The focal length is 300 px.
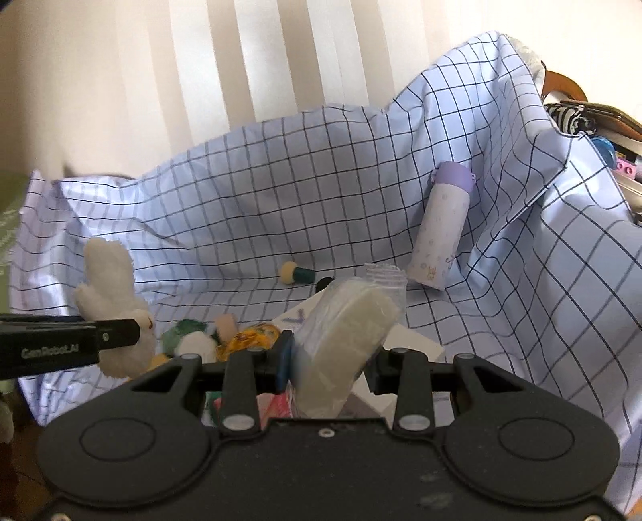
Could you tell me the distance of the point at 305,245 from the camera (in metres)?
0.50

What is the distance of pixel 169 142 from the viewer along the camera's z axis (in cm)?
48.1

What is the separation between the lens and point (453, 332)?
0.33 meters

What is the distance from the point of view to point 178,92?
17.25 inches

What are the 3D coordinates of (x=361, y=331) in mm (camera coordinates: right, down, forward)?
(11, 22, 100)

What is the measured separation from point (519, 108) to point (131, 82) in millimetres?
657

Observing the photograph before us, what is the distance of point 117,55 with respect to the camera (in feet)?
1.24

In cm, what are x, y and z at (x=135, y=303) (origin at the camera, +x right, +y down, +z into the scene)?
(-14.3, 2.9, 18.8)

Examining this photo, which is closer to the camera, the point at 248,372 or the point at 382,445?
the point at 382,445

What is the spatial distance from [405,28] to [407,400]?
578mm

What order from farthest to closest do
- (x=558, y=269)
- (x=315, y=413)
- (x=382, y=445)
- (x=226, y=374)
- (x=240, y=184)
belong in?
(x=240, y=184) > (x=558, y=269) > (x=315, y=413) > (x=226, y=374) > (x=382, y=445)

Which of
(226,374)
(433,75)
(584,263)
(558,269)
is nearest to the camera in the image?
(226,374)

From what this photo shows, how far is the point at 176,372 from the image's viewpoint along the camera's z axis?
77 mm

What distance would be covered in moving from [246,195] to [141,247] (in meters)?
0.22

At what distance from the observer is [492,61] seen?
38.8 cm

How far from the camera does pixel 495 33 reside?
37.5cm

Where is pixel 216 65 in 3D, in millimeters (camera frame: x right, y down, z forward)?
(-201, -357, 423)

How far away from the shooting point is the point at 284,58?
1.405 ft

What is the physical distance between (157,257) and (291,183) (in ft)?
0.92

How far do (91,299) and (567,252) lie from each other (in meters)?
0.39

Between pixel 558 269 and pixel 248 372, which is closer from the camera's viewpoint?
pixel 248 372

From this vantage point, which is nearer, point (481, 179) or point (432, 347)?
point (432, 347)

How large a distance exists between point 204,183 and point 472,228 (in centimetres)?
43.7
